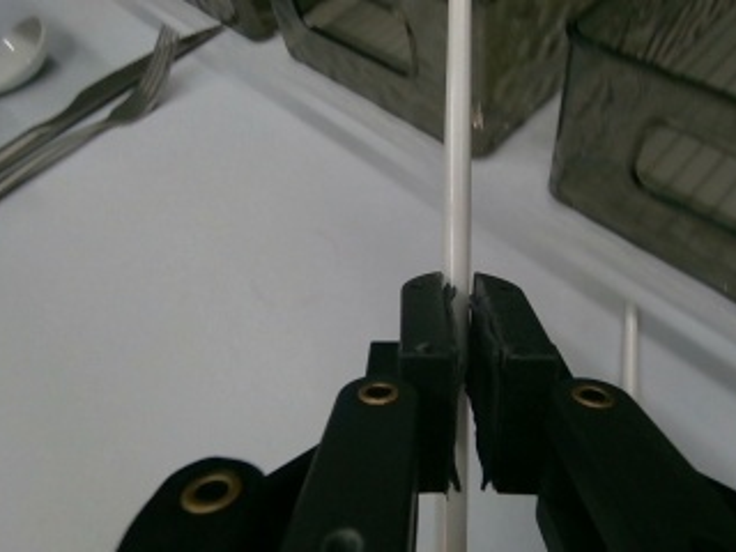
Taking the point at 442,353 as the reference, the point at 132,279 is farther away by 16.0 centimeters.
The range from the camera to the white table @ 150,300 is 22.6 centimeters.
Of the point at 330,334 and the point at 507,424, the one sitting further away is the point at 330,334.
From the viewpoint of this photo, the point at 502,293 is 9.2 centimeters away.
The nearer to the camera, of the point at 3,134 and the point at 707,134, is the point at 707,134.
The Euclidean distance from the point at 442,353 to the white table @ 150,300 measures 18.5 centimeters.
